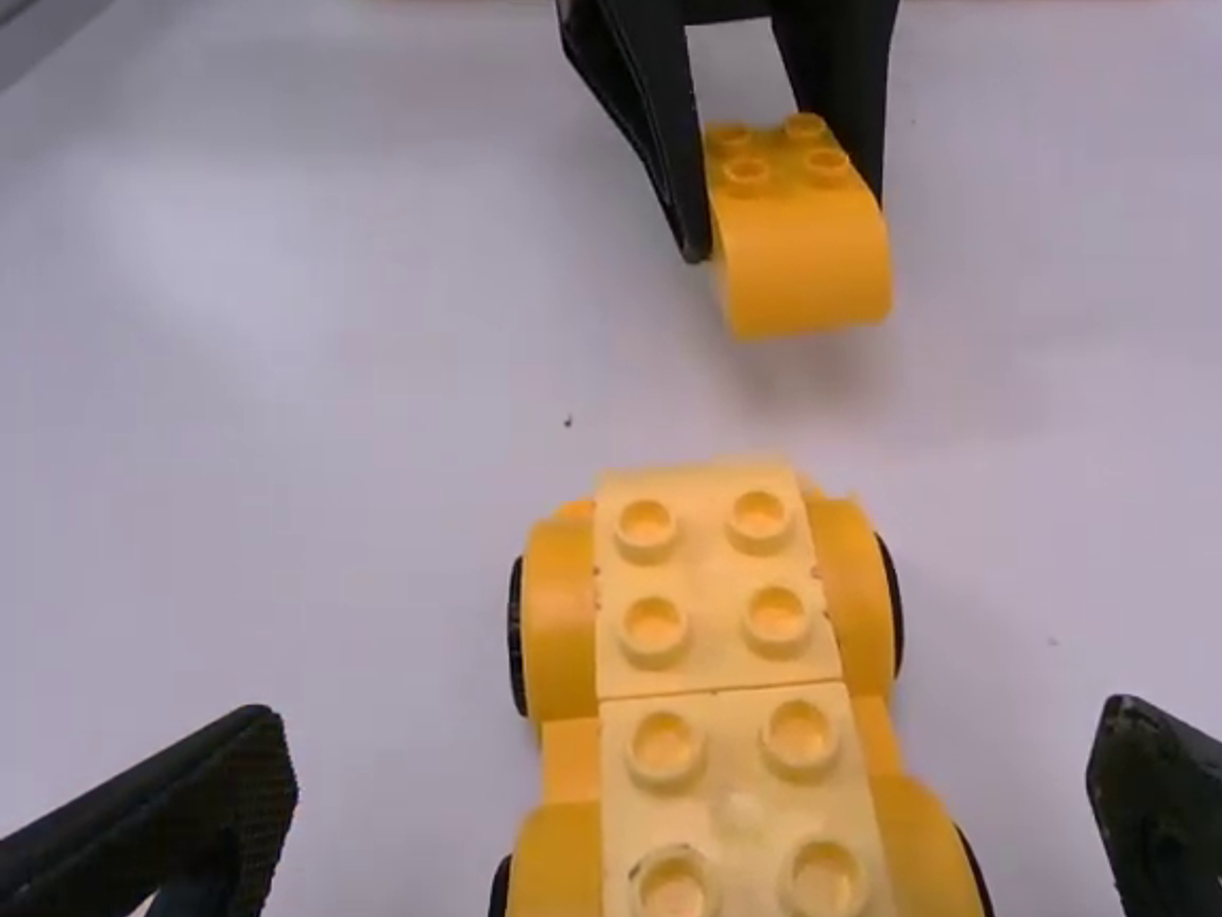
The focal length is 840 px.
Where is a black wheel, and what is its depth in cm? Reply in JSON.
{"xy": [516, 576], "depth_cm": 13.1}
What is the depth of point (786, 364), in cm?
20.1
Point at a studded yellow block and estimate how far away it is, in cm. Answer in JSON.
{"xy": [798, 226], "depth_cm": 15.8}
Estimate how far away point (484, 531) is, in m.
0.170
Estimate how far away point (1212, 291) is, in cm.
21.8
